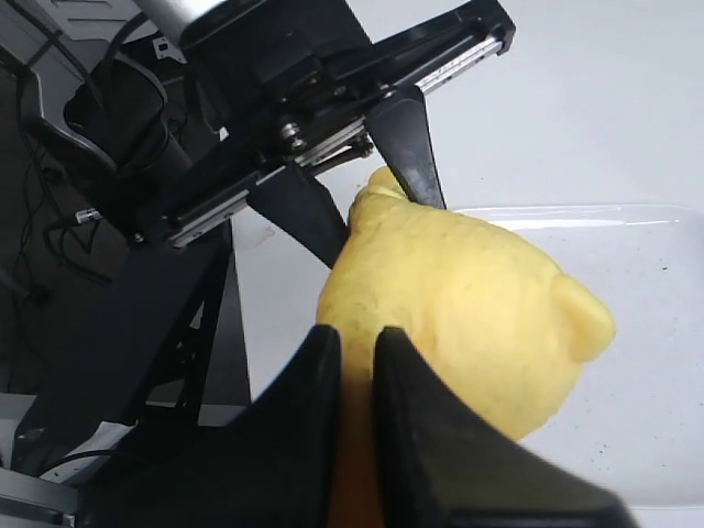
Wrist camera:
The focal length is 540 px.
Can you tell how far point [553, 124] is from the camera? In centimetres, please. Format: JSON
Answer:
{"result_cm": 53.3}
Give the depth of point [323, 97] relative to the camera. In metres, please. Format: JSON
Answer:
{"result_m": 0.207}
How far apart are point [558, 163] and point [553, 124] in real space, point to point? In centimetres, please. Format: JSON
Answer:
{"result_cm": 4.8}
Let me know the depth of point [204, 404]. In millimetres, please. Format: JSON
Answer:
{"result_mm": 535}
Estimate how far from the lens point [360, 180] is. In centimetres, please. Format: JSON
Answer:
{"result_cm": 54.3}
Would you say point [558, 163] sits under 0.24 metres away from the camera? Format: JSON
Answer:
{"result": false}
